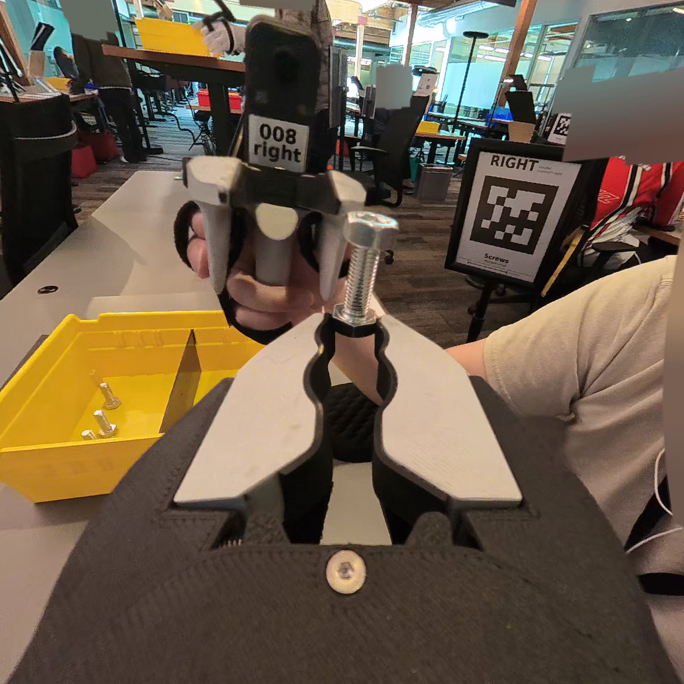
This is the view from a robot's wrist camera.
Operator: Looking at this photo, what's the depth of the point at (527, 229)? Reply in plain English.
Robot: The point at (527, 229) sits about 73.1 centimeters away.
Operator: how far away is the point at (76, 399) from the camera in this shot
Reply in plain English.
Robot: Close to 43.1 centimeters.
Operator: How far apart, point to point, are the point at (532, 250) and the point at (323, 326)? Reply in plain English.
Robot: Just about 80.3 centimeters.
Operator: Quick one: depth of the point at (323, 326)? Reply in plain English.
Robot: It's roughly 11.8 centimeters from the lens.
